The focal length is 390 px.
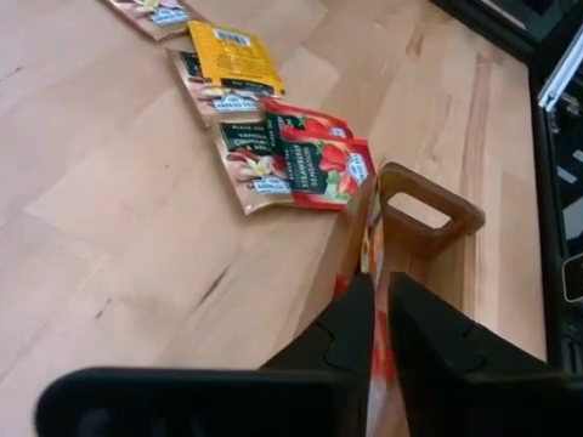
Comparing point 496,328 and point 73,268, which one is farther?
point 496,328

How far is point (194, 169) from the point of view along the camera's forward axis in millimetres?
252

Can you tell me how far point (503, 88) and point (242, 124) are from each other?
40.3 cm

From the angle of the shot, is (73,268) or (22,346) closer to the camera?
(22,346)

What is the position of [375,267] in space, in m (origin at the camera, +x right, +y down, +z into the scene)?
(0.042, 0.024, 0.193)

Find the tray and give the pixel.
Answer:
[432, 213]

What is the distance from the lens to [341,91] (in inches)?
14.05

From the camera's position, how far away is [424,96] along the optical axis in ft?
1.338

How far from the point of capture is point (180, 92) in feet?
0.936

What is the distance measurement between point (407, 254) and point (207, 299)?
0.133 metres

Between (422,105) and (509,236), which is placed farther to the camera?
(422,105)

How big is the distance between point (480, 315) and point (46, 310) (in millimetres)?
256

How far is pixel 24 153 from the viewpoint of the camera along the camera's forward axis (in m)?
0.221

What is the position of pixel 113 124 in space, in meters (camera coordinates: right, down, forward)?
(-0.107, -0.057, 0.251)

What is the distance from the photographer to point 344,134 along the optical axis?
0.311m

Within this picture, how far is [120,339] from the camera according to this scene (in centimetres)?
18.5

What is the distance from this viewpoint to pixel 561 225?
0.358 meters

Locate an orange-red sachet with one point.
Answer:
(381,350)

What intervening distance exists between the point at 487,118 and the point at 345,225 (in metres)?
0.301
